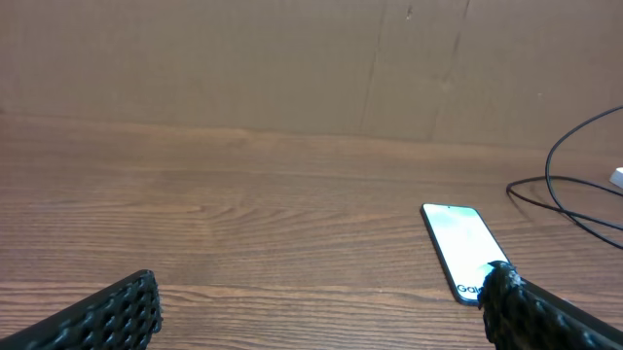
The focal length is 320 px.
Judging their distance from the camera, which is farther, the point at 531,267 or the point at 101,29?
the point at 101,29

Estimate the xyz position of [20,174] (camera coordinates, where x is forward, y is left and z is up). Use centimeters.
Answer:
(41.7, 38.7, 0.2)

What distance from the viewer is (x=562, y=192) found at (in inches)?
20.08

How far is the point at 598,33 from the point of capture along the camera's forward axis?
56.9 cm

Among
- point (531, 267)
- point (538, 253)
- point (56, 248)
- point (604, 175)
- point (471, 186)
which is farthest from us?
point (604, 175)

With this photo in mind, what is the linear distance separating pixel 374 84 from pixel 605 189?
435mm

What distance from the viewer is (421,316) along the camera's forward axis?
28.5cm

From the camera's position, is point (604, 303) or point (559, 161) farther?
point (559, 161)

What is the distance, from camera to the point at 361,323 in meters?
0.27

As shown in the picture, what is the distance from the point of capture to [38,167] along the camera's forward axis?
434 millimetres

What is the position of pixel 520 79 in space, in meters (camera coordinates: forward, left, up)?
(0.601, -0.399, 0.185)

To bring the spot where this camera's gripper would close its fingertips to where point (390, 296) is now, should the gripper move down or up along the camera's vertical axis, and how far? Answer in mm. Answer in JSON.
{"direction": "down", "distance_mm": 82}

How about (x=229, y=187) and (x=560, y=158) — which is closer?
(x=229, y=187)

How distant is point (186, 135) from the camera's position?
56.3 centimetres

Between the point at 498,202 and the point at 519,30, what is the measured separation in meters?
0.33

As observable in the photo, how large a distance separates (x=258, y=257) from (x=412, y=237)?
184 mm

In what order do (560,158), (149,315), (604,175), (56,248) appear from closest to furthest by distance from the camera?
(149,315) → (56,248) → (604,175) → (560,158)

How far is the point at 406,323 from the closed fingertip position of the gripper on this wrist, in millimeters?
223

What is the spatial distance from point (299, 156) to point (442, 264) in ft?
0.93

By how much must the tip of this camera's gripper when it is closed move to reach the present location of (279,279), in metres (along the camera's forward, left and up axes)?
(0.212, 0.031, -0.067)

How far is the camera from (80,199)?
0.38 metres

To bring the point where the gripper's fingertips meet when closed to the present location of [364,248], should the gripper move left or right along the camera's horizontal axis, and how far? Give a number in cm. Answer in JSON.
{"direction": "right", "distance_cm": 6.0}

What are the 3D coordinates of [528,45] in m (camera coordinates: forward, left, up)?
(0.573, -0.394, 0.239)

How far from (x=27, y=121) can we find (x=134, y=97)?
0.19m

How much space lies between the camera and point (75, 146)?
19.46 inches

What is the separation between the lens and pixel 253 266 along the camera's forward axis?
0.32 m

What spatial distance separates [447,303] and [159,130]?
530mm
